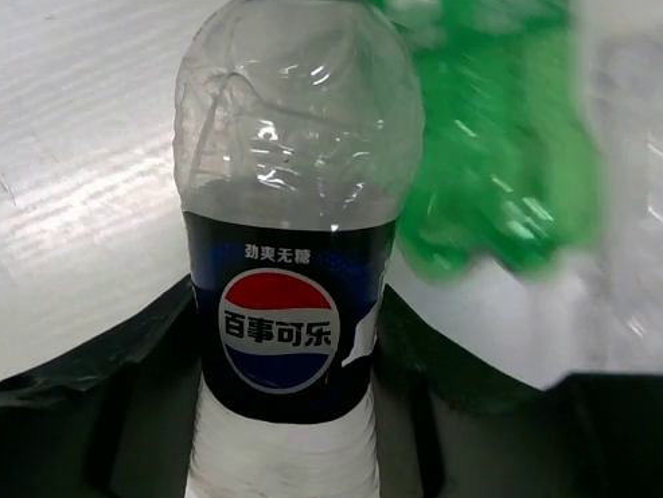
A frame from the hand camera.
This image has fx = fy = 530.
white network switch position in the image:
not in view
deeper of the spot at pixel (213, 290) and the spot at pixel (31, 201):
the spot at pixel (31, 201)
